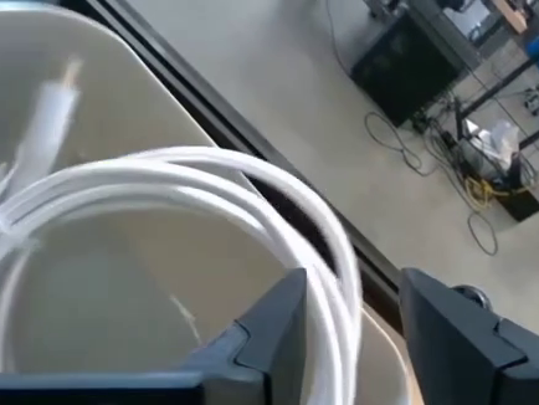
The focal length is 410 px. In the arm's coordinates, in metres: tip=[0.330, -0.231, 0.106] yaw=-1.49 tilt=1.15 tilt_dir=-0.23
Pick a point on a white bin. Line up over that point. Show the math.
White bin: pixel (98, 322)
Where the gripper would land: (205, 396)
Offset right in the image ≈ -0.054 m
Offset up in the image ≈ 0.020 m
Image right, in the arm's axes = (cos(yaw), sin(yaw)) = (cos(-1.49), sin(-1.49)) = (0.081, -0.997)
Image up, in the arm's axes = (-sin(yaw), cos(yaw)) = (0.997, 0.081)
Move = offset right × image right + offset up × image up = -0.054 × (0.081, -0.997) + 0.020 × (0.997, 0.081) = (0.016, 0.055) m
Goal = tip + move = (0.330, -0.231) + (0.016, 0.055) = (0.346, -0.176) m
Length of the move = √(0.016² + 0.055²) = 0.057 m
Lined up to begin with (within 0.02 m)? 0.057 ≥ 0.02, so no
